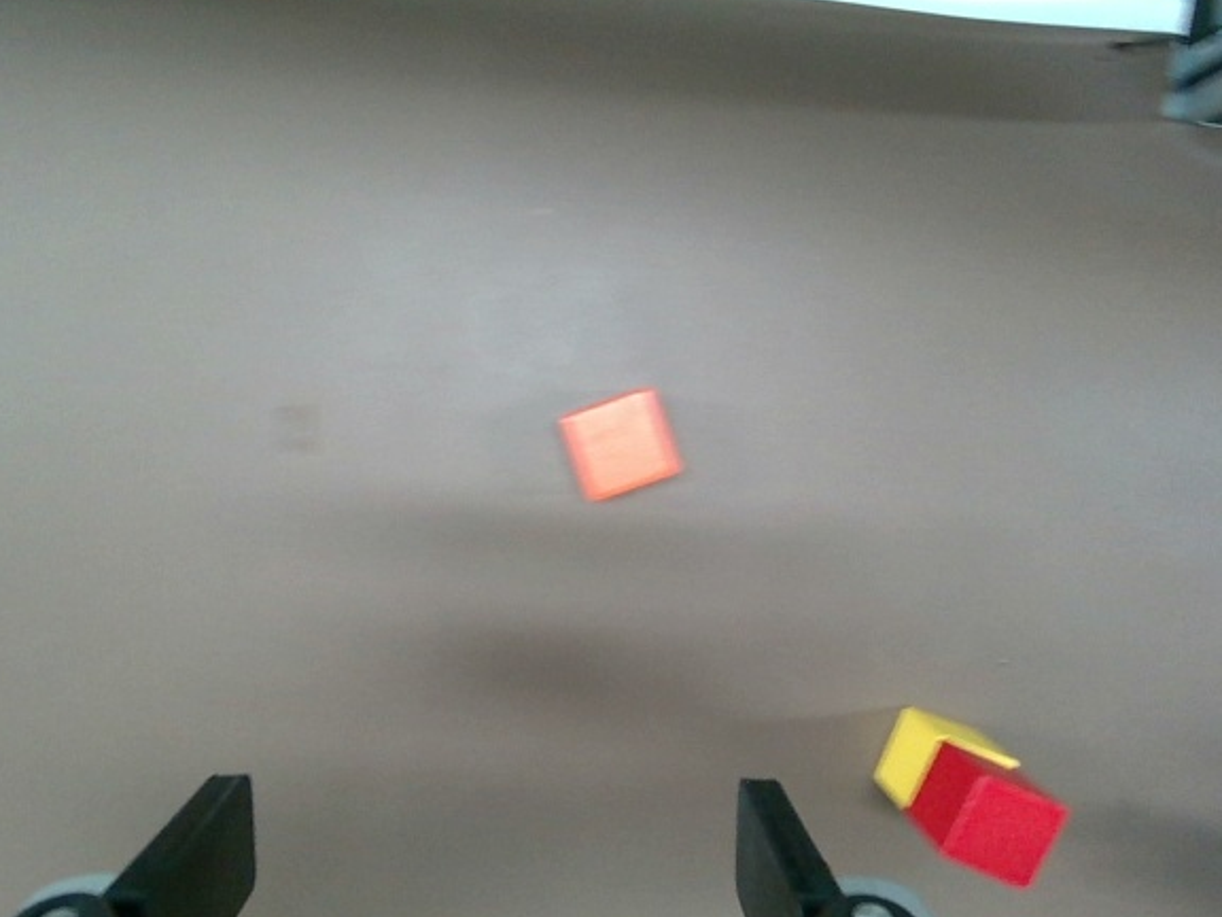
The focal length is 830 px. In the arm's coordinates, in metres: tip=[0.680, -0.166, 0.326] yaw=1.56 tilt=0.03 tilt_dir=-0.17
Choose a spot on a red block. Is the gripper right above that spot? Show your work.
Red block: at (989, 818)
Where the gripper would land: (536, 523)
Gap right in the image: about 0.233 m
Gap up in the image: about -0.140 m
Image right, in the arm's axes = (cos(yaw), sin(yaw)) = (cos(1.56), sin(1.56)) = (0.011, 1.000)
Image up, in the arm's axes = (-sin(yaw), cos(yaw)) = (-1.000, 0.011)
Move = gap right * image right + gap up * image up = 0.233 * (0.011, 1.000) + (-0.140) * (-1.000, 0.011) = (0.143, 0.231) m
Goal = tip + move = (0.680, -0.166) + (0.143, 0.231) = (0.823, 0.065) m
Distance to move = sqrt(0.143^2 + 0.231^2) = 0.272 m
Lined up (within 0.02 m)? 0.272 >= 0.02, so no
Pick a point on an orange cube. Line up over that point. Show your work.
Orange cube: at (620, 444)
Where the gripper would land: (536, 523)
Gap right in the image: about 0.047 m
Gap up in the image: about 0.051 m
Image right, in the arm's axes = (cos(yaw), sin(yaw)) = (cos(1.56), sin(1.56)) = (0.011, 1.000)
Image up, in the arm's axes = (-sin(yaw), cos(yaw)) = (-1.000, 0.011)
Move = gap right * image right + gap up * image up = 0.047 * (0.011, 1.000) + 0.051 * (-1.000, 0.011) = (-0.050, 0.048) m
Goal = tip + move = (0.680, -0.166) + (-0.050, 0.048) = (0.630, -0.118) m
Distance to move = sqrt((-0.050)^2 + 0.048^2) = 0.069 m
Lined up already (within 0.02 m)? 0.069 >= 0.02, so no
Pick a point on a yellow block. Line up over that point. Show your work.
Yellow block: at (917, 733)
Where the gripper would land: (536, 523)
Gap right in the image: about 0.226 m
Gap up in the image: about -0.127 m
Image right, in the arm's axes = (cos(yaw), sin(yaw)) = (cos(1.56), sin(1.56)) = (0.011, 1.000)
Image up, in the arm's axes = (-sin(yaw), cos(yaw)) = (-1.000, 0.011)
Move = gap right * image right + gap up * image up = 0.226 * (0.011, 1.000) + (-0.127) * (-1.000, 0.011) = (0.129, 0.225) m
Goal = tip + move = (0.680, -0.166) + (0.129, 0.225) = (0.809, 0.059) m
Distance to move = sqrt(0.129^2 + 0.225^2) = 0.259 m
Lined up already (within 0.02 m)? 0.259 >= 0.02, so no
